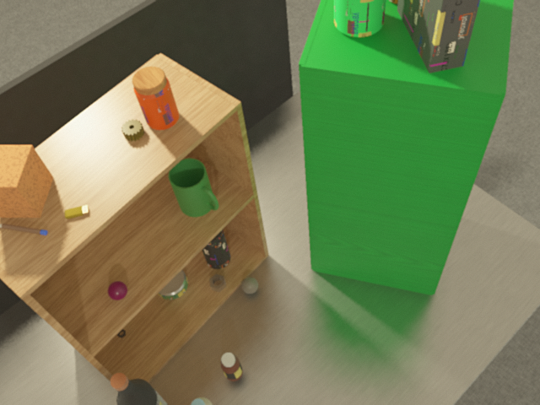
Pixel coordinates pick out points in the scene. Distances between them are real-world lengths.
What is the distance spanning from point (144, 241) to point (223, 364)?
33.9 cm

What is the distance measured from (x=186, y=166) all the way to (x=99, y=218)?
1.114 ft

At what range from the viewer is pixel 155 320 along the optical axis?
59.51 inches

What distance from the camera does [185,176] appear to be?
1314 mm

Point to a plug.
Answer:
(76,212)

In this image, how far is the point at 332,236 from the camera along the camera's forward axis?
1.383m

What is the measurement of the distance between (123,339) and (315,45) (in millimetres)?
909

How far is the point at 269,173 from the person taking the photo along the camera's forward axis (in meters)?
1.751

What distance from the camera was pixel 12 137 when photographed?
1.448 m

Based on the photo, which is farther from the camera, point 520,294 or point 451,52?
point 520,294

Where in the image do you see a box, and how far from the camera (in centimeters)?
(13,181), 92.4 centimeters

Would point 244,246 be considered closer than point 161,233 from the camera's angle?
No

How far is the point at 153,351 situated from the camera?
146.6 cm

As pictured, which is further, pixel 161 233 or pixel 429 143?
pixel 161 233

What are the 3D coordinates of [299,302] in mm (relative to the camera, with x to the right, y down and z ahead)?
(78, 258, 1516)

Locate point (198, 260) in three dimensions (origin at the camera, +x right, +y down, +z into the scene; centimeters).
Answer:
(-19.2, 15.6, 159.6)

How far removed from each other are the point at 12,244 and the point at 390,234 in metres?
0.764

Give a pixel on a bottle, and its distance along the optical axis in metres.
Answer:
(135, 391), 1.188 metres

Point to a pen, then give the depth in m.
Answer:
[22, 229], 0.973 m

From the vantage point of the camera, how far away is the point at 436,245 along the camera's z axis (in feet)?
4.225

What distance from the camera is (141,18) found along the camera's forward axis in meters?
1.500
